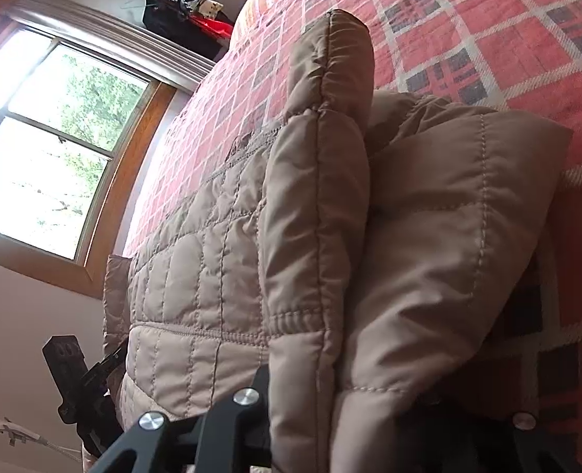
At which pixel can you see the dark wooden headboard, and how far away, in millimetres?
not in the image

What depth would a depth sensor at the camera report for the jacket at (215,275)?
around 192mm

